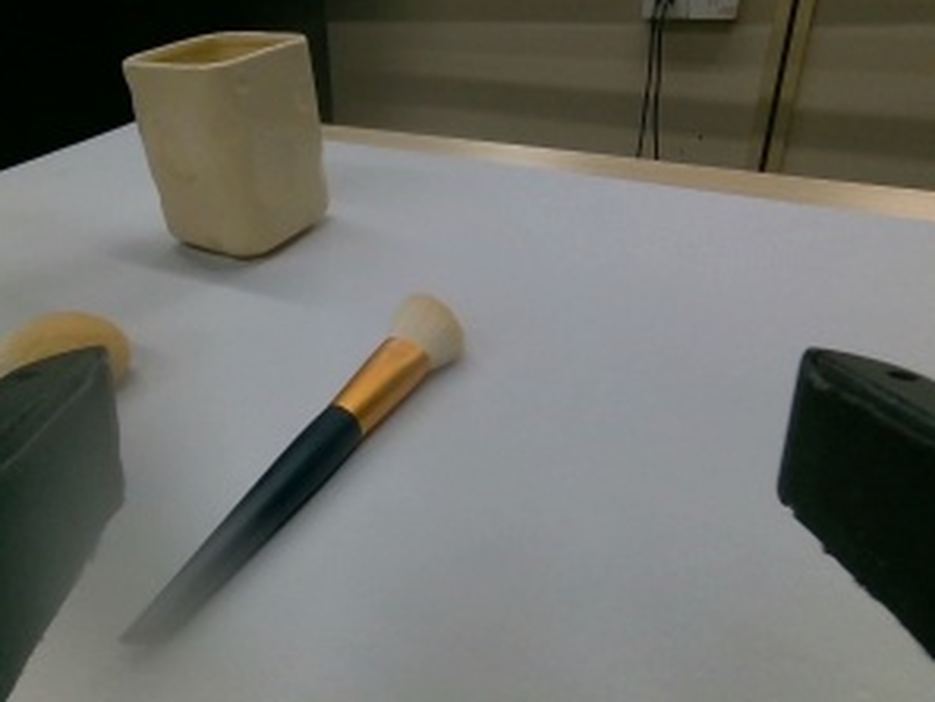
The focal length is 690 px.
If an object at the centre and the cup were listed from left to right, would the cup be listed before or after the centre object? Before.
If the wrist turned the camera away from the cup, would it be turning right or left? Right.
